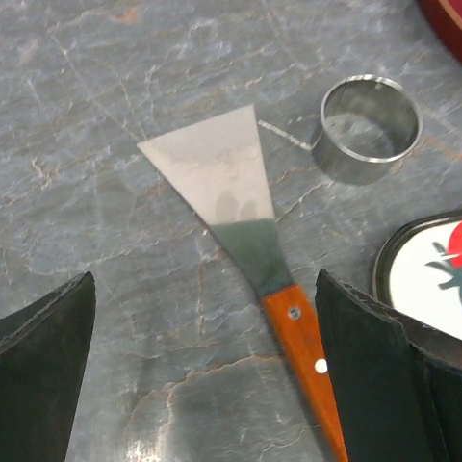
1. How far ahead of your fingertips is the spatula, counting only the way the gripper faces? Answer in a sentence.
Only counting the approach direction, the spatula is forward of the fingertip plane by 130 mm.
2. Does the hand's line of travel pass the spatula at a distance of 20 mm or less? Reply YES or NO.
NO
